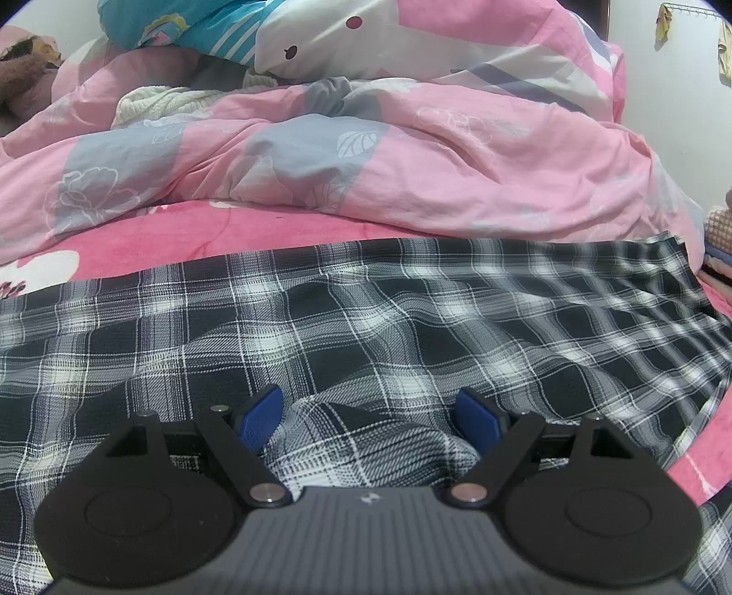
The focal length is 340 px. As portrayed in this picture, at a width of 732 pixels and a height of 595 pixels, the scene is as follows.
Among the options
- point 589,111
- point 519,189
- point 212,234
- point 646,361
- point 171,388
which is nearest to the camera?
point 171,388

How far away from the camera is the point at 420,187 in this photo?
32.8 cm

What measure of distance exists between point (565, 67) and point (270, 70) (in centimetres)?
47.4

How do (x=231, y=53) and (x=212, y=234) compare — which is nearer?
(x=212, y=234)

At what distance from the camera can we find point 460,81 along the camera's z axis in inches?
16.46

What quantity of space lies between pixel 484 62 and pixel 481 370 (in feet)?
1.572

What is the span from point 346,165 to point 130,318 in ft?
0.835

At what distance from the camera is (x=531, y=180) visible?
37.3 cm

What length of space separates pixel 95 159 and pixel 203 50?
0.287 m

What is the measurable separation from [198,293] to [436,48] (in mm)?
471

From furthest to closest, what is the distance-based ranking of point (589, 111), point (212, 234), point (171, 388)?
point (589, 111)
point (212, 234)
point (171, 388)

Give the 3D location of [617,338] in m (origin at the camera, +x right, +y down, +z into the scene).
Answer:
(0.202, 0.022, 0.223)

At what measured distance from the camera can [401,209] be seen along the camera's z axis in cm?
32.3

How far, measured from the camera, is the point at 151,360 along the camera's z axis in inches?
6.16

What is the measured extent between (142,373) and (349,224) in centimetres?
24.0

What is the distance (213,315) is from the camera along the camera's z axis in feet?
0.629

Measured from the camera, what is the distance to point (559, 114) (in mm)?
381

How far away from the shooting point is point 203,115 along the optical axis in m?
0.380

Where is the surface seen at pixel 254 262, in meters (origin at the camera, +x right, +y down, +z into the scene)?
(-0.083, -0.035, 0.236)

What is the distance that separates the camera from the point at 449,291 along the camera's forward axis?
0.813 ft

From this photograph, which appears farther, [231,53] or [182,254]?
[231,53]

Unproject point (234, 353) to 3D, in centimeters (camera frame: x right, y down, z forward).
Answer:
(-7.1, 2.2, 17.1)

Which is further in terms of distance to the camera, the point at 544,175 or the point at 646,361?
the point at 544,175
